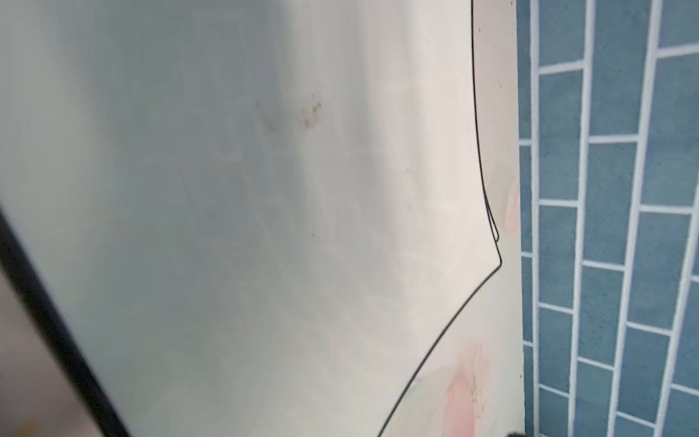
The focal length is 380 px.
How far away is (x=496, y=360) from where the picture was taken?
0.402m

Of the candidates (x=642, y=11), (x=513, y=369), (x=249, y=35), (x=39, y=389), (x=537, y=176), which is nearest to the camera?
(x=39, y=389)

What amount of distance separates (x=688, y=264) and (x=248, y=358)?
390mm

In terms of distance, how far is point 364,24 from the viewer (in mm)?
170

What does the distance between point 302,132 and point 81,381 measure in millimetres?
103

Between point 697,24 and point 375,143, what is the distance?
0.275 m

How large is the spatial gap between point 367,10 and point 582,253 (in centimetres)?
33.7

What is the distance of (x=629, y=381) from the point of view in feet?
1.423

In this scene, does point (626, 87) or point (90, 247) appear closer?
point (90, 247)

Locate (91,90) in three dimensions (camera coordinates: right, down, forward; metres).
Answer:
(-0.064, -0.030, 0.090)

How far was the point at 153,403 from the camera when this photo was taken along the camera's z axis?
0.109 metres

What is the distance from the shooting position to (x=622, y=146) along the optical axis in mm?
345

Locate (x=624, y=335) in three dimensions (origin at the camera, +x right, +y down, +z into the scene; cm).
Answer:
(27.9, 11.3, 41.4)

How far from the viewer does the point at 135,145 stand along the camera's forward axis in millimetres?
99

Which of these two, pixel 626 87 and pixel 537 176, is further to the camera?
pixel 537 176

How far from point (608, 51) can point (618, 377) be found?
0.319 m

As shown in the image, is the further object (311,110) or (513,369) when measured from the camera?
(513,369)

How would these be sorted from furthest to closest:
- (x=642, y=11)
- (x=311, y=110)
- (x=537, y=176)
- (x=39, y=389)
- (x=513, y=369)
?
(x=513, y=369), (x=537, y=176), (x=642, y=11), (x=311, y=110), (x=39, y=389)

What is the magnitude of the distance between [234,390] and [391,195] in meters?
0.114

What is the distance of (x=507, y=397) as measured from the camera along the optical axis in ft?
1.476

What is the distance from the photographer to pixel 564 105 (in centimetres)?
35.8

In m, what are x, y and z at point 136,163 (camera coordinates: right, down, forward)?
(-0.059, -0.014, 0.100)

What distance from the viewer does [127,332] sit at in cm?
10.1
